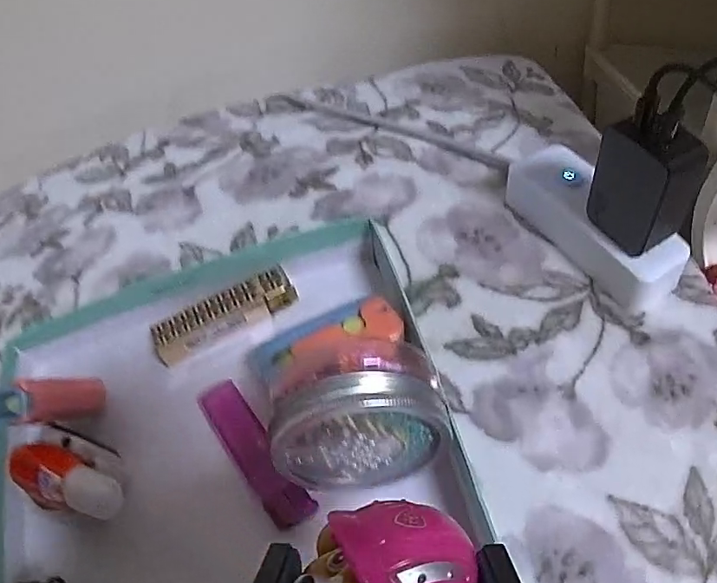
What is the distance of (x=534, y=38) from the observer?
47.8 cm

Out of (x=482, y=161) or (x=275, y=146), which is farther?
(x=275, y=146)

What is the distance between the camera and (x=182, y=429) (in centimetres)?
24.8

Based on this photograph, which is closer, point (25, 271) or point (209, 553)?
point (209, 553)

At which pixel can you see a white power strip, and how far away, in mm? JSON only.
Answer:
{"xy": [589, 232], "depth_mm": 270}

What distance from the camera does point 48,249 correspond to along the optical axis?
0.37 meters

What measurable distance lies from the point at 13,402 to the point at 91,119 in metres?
0.34

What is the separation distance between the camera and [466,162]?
0.36m

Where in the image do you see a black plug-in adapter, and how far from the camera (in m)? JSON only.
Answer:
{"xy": [649, 189], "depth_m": 0.219}

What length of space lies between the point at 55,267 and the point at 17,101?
0.21 m

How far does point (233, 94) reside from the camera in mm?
469

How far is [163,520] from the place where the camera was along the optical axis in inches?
8.56

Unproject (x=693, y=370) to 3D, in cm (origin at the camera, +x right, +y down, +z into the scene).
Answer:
(17.3, 3.2, 23.7)

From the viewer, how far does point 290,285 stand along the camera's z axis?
28.1 centimetres

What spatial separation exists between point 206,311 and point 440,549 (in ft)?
0.69

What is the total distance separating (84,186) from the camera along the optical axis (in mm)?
415

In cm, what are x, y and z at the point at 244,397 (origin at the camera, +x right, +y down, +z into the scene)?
(-5.6, 5.1, 25.5)

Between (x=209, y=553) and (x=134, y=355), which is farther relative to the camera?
(x=134, y=355)

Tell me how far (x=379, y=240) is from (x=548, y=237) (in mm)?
105
